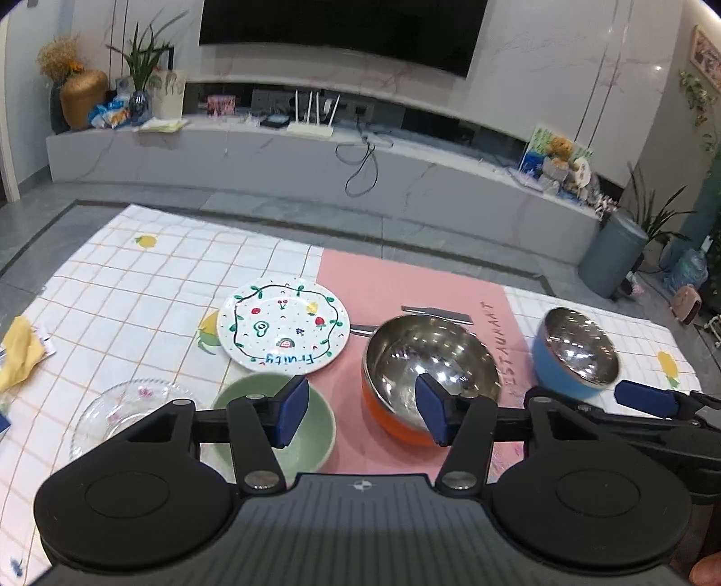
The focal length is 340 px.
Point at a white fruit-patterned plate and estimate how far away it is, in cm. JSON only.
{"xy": [291, 326], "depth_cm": 36.3}
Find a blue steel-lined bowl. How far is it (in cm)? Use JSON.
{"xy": [574, 354], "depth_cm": 36.8}
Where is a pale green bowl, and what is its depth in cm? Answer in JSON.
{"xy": [309, 450], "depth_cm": 25.3}
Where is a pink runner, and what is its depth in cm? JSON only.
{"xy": [371, 287], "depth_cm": 44.6}
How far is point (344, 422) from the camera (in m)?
0.297
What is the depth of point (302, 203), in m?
1.417
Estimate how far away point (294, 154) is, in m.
1.274
